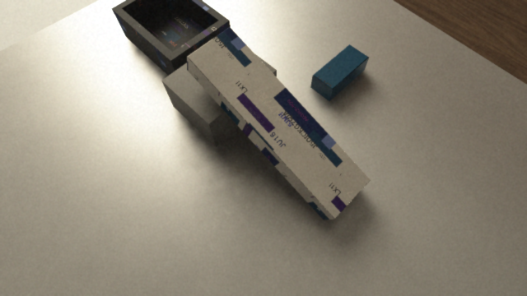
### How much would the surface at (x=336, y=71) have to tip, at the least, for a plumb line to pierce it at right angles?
Approximately 0°.

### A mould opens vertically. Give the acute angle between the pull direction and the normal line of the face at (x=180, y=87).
Approximately 0°.

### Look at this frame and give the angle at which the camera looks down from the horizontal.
Approximately 62°.

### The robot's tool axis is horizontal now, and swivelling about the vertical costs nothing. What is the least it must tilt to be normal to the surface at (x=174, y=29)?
Approximately 90°.

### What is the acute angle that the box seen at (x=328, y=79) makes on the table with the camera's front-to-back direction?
Approximately 48°.

